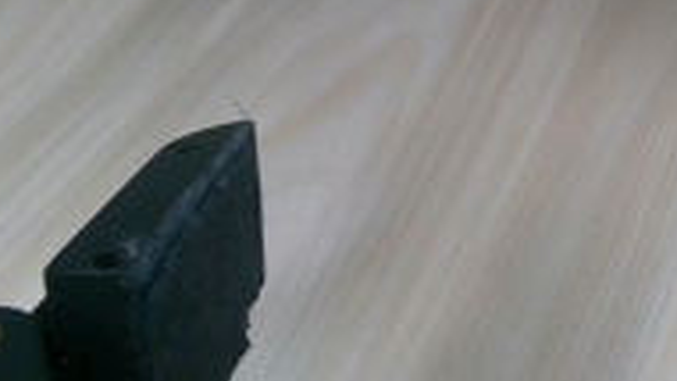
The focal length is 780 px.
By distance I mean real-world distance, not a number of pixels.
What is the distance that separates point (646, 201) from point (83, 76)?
0.17 meters

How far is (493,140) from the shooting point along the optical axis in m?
0.22

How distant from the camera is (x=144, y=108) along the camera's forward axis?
0.23m

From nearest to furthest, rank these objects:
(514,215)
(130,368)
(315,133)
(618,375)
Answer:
(130,368)
(618,375)
(514,215)
(315,133)

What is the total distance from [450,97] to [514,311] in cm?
6.8

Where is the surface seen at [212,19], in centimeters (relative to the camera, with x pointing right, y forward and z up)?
(-3.9, 25.1, 5.5)

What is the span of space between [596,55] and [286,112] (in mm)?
96

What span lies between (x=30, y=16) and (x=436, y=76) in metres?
0.13

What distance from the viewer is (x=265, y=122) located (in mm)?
228

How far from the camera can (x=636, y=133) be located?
214 millimetres

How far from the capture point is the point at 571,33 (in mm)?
235

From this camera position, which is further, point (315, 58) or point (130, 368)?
point (315, 58)

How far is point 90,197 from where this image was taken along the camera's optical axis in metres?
0.22

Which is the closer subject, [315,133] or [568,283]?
[568,283]

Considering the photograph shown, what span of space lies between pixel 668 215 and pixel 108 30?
17.8cm

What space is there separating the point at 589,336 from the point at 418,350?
0.04 metres

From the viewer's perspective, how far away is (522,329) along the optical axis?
19.0cm

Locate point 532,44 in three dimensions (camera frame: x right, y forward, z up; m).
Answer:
(0.061, 0.234, 0.046)

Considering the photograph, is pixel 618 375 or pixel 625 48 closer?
pixel 618 375

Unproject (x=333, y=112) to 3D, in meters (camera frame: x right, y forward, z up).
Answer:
(-0.001, 0.228, 0.023)

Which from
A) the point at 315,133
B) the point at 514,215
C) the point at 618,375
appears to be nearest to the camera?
the point at 618,375

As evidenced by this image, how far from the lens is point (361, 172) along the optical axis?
217mm

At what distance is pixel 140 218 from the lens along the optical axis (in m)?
0.08
